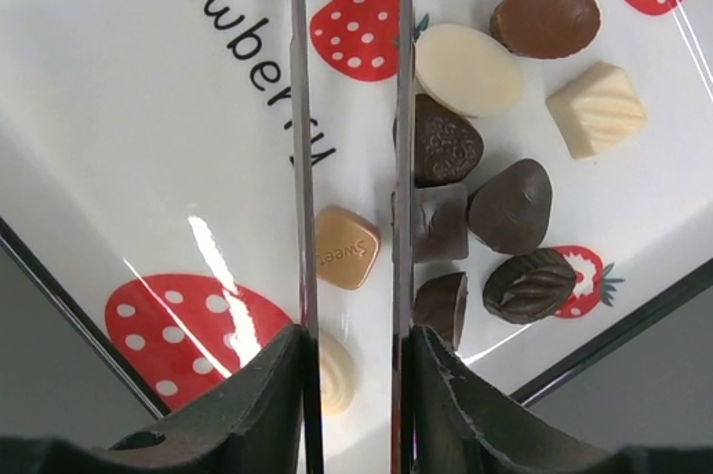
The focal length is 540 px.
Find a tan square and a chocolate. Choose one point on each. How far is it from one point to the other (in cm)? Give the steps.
Tan square: pixel (349, 240), depth ≈ 19.9 cm
Chocolate: pixel (548, 19), depth ≈ 17.9 cm
Difference in the image plane ≈ 9.9 cm
Depth difference = 19.9 - 17.9 = 2.0 cm
Total distance = √(difference in the image plane² + depth difference²) = √(9.9² + 2.0²) = 10.1 cm
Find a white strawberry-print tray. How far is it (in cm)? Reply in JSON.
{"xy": [111, 64], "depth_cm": 18.0}
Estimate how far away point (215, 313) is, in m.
0.204
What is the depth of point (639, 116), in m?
0.193
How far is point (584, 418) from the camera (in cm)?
23.7
